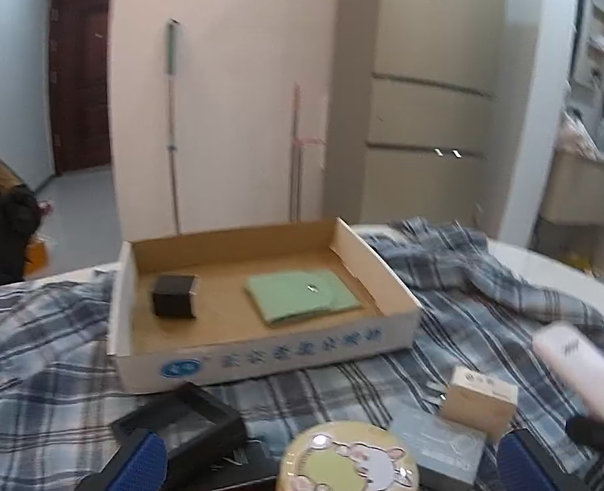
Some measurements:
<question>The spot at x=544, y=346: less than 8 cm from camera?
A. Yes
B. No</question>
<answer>B</answer>
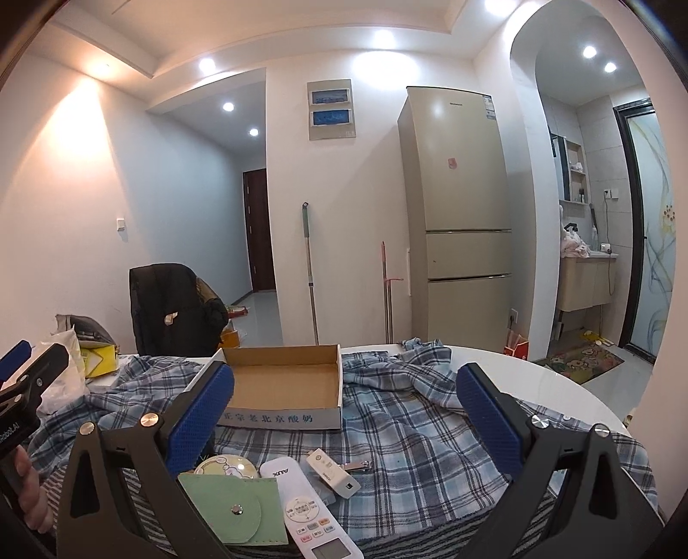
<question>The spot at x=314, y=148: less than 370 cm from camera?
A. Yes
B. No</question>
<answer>A</answer>
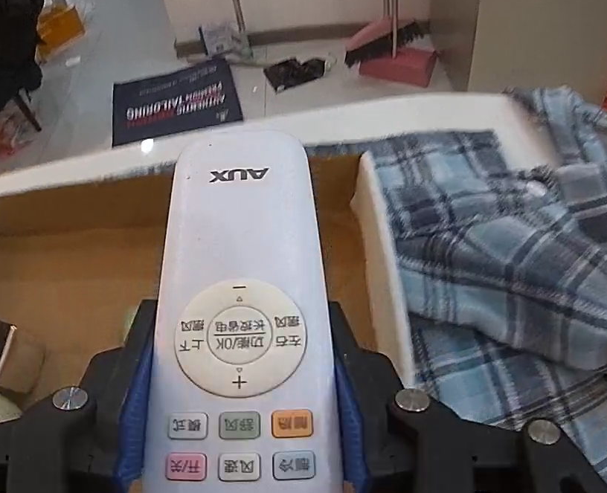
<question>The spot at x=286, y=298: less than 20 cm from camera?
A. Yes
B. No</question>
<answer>A</answer>
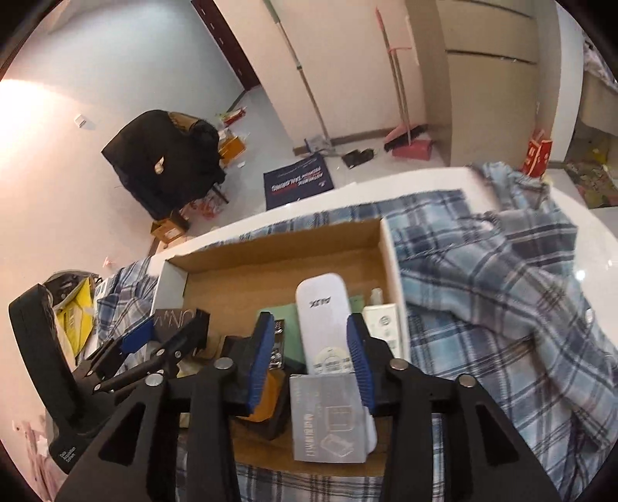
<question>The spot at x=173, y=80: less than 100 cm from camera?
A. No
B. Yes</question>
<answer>A</answer>
